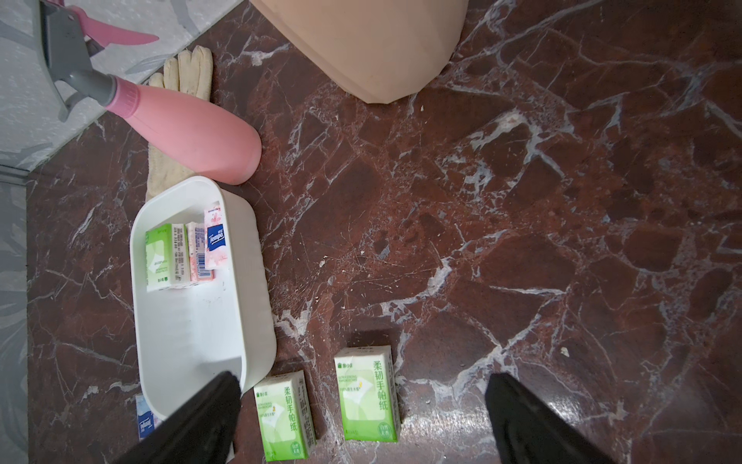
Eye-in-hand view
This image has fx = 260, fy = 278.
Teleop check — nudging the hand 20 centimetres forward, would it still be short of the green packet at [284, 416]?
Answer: no
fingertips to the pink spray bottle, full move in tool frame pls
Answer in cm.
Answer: Estimate: 18.2 centimetres left, 5.3 centimetres up and 23.5 centimetres forward.
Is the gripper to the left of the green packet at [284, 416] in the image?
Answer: no
